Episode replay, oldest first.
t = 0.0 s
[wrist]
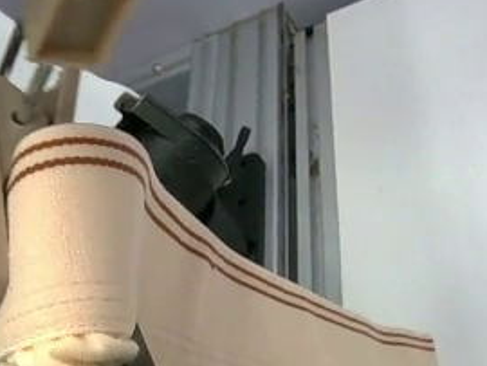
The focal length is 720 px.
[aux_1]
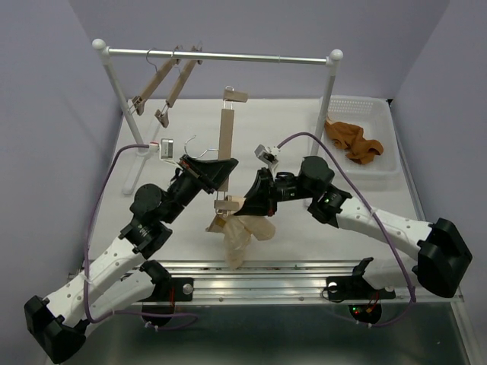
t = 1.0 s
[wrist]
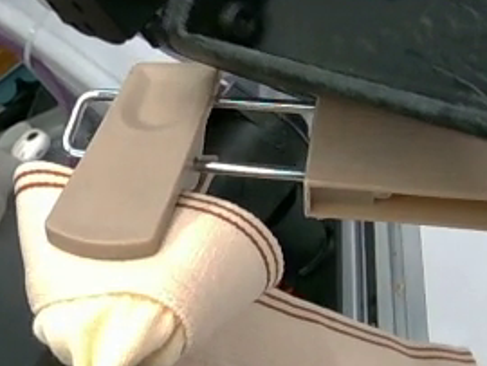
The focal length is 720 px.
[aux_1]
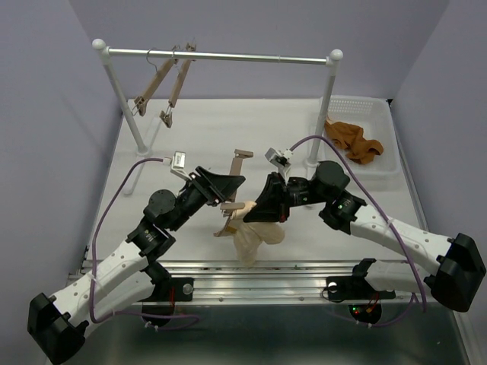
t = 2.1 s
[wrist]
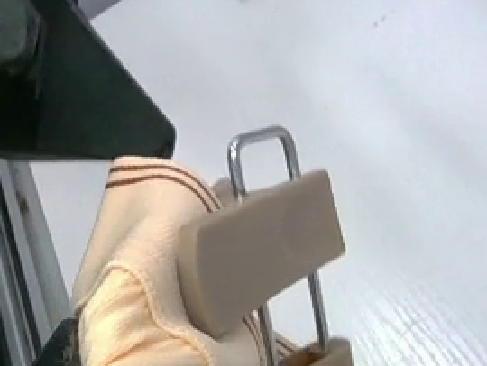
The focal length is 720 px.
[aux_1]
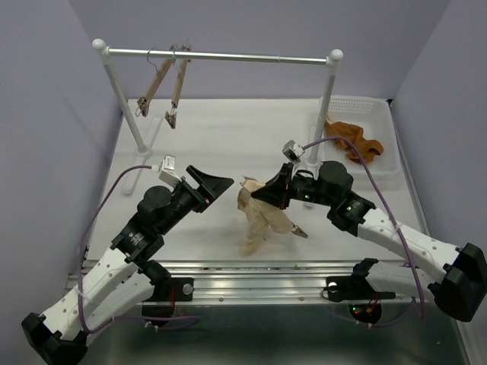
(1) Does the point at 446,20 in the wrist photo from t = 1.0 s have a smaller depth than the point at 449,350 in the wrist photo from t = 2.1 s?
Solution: Yes
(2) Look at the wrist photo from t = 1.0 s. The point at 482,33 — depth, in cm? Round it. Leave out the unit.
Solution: 11
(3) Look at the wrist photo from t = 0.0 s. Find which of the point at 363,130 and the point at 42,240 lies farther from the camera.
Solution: point at 363,130
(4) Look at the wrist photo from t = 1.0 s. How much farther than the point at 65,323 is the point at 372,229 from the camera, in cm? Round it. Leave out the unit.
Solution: 43
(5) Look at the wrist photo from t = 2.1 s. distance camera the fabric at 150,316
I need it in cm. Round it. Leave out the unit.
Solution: 12
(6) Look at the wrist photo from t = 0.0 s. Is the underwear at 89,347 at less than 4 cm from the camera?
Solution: No
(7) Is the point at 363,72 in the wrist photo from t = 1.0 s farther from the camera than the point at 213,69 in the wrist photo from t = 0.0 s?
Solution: No
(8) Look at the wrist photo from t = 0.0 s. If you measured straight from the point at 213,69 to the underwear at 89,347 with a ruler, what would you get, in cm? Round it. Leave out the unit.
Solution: 61
